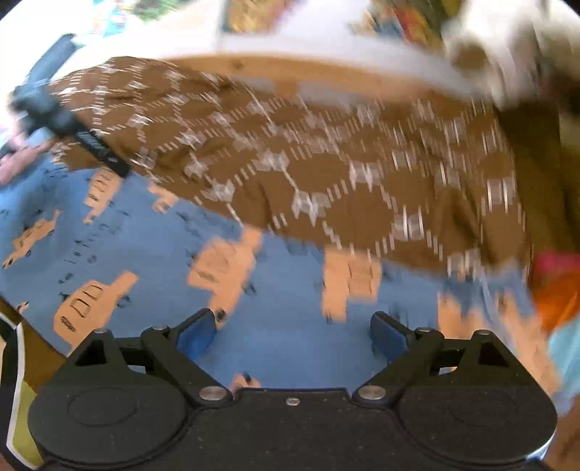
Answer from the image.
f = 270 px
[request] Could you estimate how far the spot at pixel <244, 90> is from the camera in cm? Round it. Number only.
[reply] 46
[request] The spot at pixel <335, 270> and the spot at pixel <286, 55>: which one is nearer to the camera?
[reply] spot at pixel <335, 270>
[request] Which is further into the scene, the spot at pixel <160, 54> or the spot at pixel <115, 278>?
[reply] spot at pixel <160, 54>
